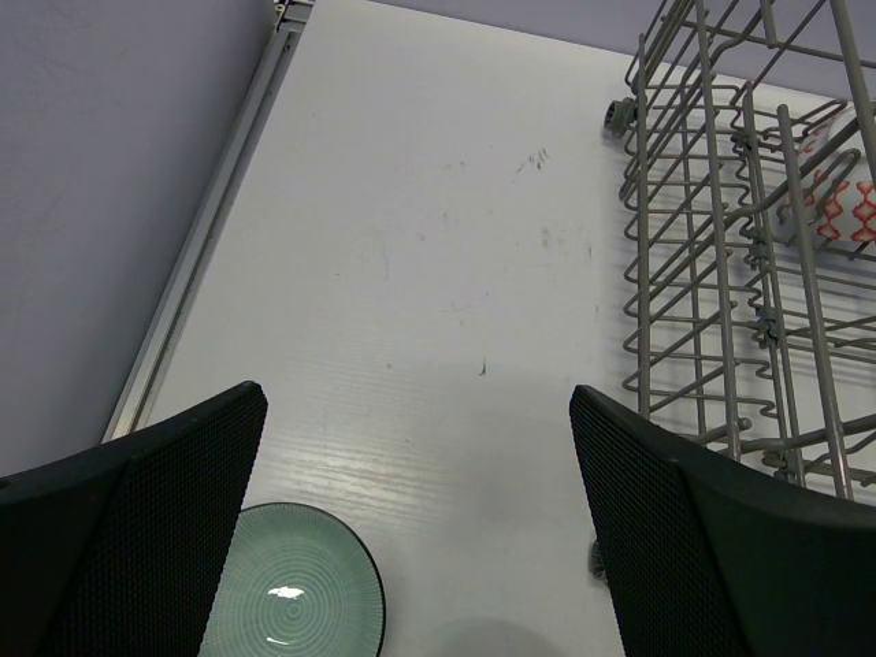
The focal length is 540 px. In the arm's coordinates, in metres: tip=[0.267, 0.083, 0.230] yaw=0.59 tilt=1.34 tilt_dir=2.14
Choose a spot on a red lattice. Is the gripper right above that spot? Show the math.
Red lattice: at (865, 211)
Going straight down, the gripper lands at: (390, 510)
Error right in the image ≈ 0.328 m
Error up in the image ≈ 0.203 m
Image right, in the arm's axes = (cos(yaw), sin(yaw)) = (cos(0.59), sin(0.59)) = (0.831, 0.556)
Image up, in the arm's axes = (-sin(yaw), cos(yaw)) = (-0.556, 0.831)
Move = error right × image right + error up × image up = 0.328 × (0.831, 0.556) + 0.203 × (-0.556, 0.831) = (0.160, 0.351) m
New position = tip + move = (0.267, 0.083) + (0.160, 0.351) = (0.427, 0.434) m
Distance to move = √(0.160² + 0.351²) = 0.386 m
Lined up (within 0.02 m)? 0.386 ≥ 0.02, so no
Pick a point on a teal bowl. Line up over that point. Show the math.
Teal bowl: at (299, 594)
Going straight down, the gripper lands at: (390, 510)
Error right in the image ≈ -0.051 m
Error up in the image ≈ -0.051 m
Image right, in the arm's axes = (cos(yaw), sin(yaw)) = (cos(0.59), sin(0.59)) = (0.831, 0.556)
Image up, in the arm's axes = (-sin(yaw), cos(yaw)) = (-0.556, 0.831)
Move = error right × image right + error up × image up = -0.051 × (0.831, 0.556) + (-0.051) × (-0.556, 0.831) = (-0.014, -0.071) m
New position = tip + move = (0.267, 0.083) + (-0.014, -0.071) = (0.253, 0.012) m
Distance to move = √((-0.014)² + (-0.071)²) = 0.072 m
Already lined up (within 0.02 m)? 0.072 ≥ 0.02, so no
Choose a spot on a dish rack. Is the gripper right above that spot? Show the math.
Dish rack: at (753, 342)
Going straight down, the gripper lands at: (390, 510)
Error right in the image ≈ 0.286 m
Error up in the image ≈ 0.138 m
Image right, in the arm's axes = (cos(yaw), sin(yaw)) = (cos(0.59), sin(0.59)) = (0.831, 0.556)
Image up, in the arm's axes = (-sin(yaw), cos(yaw)) = (-0.556, 0.831)
Move = error right × image right + error up × image up = 0.286 × (0.831, 0.556) + 0.138 × (-0.556, 0.831) = (0.161, 0.274) m
New position = tip + move = (0.267, 0.083) + (0.161, 0.274) = (0.428, 0.357) m
Distance to move = √(0.161² + 0.274²) = 0.318 m
Lined up (within 0.02 m)? 0.318 ≥ 0.02, so no
